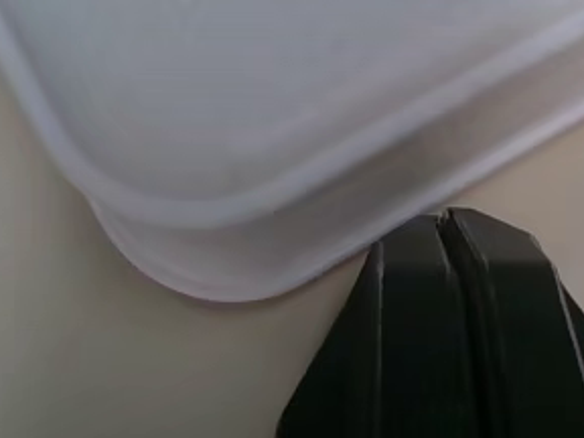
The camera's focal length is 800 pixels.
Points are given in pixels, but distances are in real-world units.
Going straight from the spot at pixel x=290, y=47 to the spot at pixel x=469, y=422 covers 4.5 cm.
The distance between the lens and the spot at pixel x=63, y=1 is 9.4 cm.
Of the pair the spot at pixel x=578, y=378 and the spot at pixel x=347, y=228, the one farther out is the spot at pixel x=347, y=228.
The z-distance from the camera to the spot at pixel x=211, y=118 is 8.3 cm.
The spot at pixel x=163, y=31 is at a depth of 9.0 cm.
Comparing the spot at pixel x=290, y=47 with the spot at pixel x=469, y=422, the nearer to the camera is the spot at pixel x=469, y=422.
